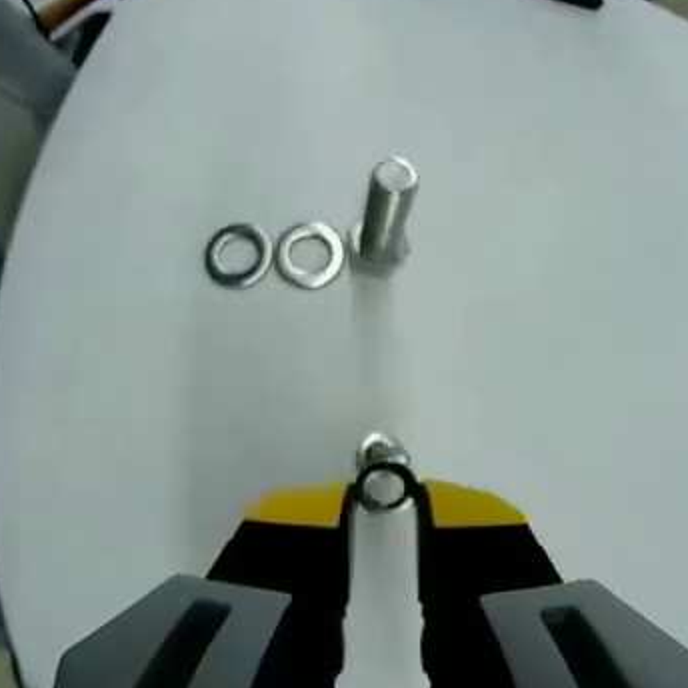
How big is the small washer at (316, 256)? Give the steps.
Real size ≈ 3.5 cm
Opposite edges: (277, 256), (345, 256)
Apparent size = 345 - 277 = 68 px
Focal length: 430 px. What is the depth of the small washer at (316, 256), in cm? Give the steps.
Distance = focal length * real size / apparent size = 430 * 3.5 / 68 = 22.1 cm
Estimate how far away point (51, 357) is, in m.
0.181
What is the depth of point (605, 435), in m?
0.198
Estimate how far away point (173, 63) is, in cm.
26.1
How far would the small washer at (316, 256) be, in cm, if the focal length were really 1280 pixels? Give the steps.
Distance = focal length * real size / apparent size = 1280 * 3.5 / 68 = 65.9 cm
